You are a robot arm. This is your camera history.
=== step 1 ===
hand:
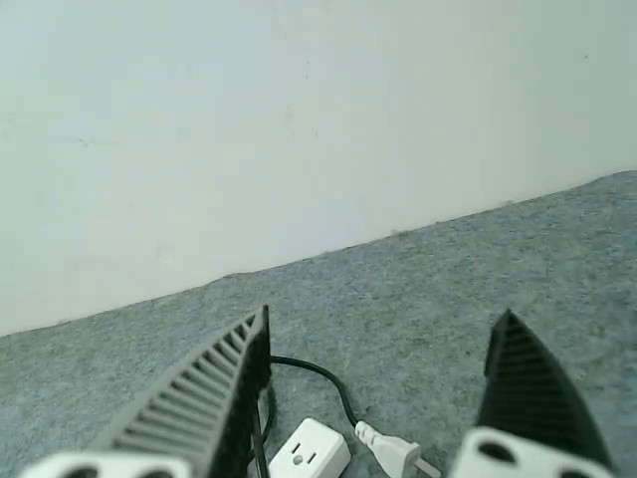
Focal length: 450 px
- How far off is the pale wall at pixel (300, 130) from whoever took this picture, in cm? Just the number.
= 42.8
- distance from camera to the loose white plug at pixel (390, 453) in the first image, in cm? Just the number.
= 23.4
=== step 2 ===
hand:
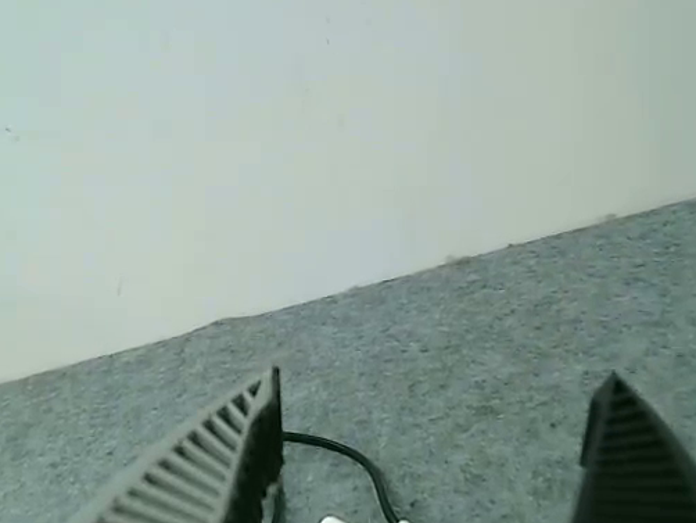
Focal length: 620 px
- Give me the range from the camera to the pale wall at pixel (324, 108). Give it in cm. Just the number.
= 42.5
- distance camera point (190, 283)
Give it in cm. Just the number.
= 47.6
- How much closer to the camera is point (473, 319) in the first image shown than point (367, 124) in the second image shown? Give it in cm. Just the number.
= 10.0
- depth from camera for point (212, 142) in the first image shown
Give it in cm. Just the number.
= 42.7
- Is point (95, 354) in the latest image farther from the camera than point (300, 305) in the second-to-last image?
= yes
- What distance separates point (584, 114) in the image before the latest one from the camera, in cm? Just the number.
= 43.3
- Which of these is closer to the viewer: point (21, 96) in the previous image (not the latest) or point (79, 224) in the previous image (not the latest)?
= point (21, 96) in the previous image (not the latest)
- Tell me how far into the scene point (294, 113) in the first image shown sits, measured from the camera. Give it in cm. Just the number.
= 42.0
